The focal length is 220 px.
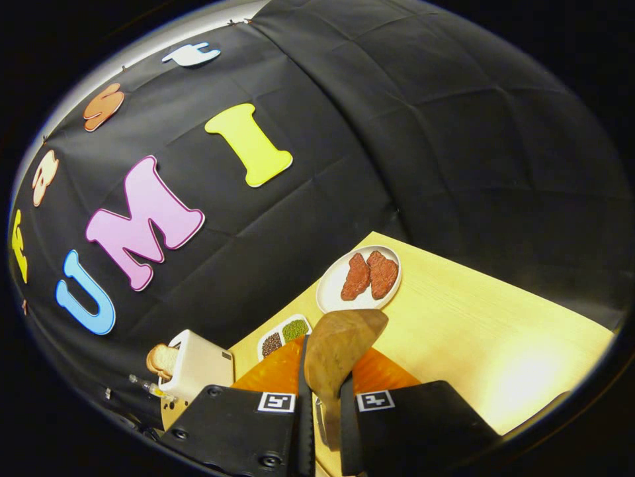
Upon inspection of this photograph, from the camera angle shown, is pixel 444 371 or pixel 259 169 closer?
pixel 444 371

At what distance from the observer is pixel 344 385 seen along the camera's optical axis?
74 millimetres

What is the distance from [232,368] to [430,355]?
0.471 metres

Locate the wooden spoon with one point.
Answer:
(338, 351)

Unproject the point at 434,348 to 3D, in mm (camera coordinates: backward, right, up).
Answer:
(-222, 161, -171)

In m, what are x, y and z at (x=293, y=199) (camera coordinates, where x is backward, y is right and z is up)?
(-0.636, -0.074, 0.134)

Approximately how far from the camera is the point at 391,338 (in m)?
0.283

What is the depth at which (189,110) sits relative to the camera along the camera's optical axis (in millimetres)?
459

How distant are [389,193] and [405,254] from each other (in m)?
0.452

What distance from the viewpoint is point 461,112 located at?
0.391m

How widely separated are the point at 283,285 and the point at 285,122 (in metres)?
0.603

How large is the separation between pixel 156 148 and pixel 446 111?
0.864 meters

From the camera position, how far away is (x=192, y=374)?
0.978 feet

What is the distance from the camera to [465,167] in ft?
1.667

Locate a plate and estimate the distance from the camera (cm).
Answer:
(331,295), 45.0 cm

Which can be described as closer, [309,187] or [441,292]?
[441,292]

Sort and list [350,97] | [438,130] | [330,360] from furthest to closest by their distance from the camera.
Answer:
[350,97], [438,130], [330,360]

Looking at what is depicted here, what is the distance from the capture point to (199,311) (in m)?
0.552

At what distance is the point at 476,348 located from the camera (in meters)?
0.179
